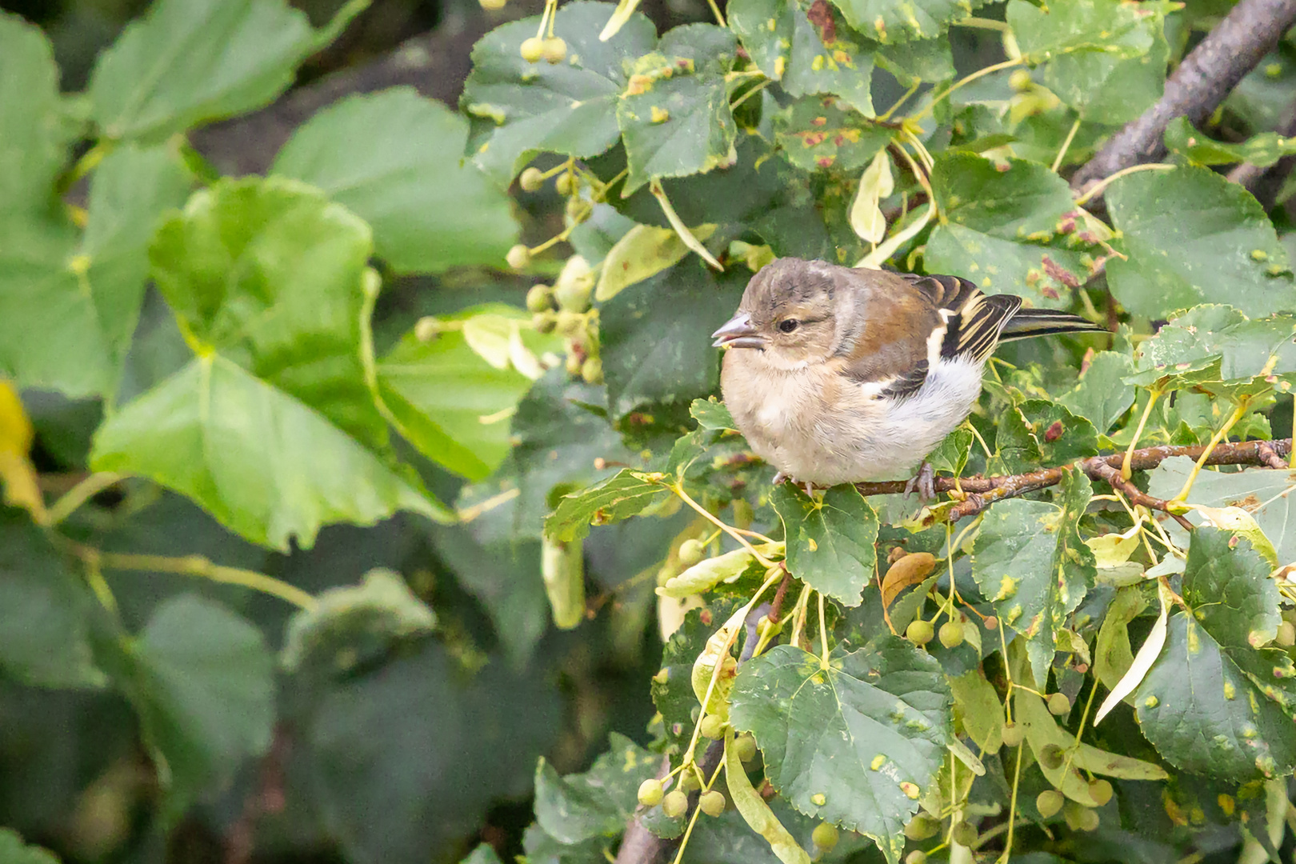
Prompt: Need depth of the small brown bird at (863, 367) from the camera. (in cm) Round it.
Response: ~51 cm

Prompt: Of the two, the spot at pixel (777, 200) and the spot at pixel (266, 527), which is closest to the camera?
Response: the spot at pixel (777, 200)

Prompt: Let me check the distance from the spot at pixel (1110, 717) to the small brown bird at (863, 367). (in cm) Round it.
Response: ~14 cm

